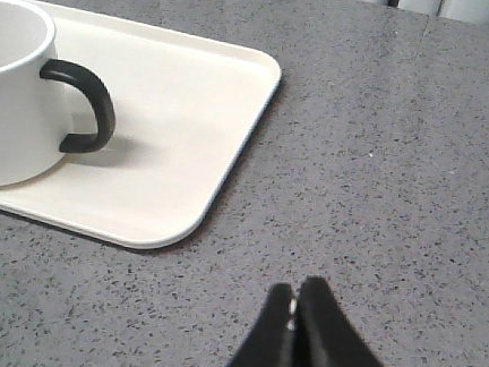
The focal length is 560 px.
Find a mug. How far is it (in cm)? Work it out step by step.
Position in the image: (5, 122)
Opposite edges: (25, 1), (25, 179)
Span in pixels = 179 - 1 = 178 px
Actual span ≈ 11.1 cm
Depth = focal length · actual span / span in pixels = 560 · 11.1 / 178 = 34.9 cm
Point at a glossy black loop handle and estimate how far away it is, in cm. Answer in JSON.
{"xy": [73, 74], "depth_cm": 32.3}
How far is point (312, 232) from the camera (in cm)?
34.8
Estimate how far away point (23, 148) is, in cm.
33.7
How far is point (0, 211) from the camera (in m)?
0.34
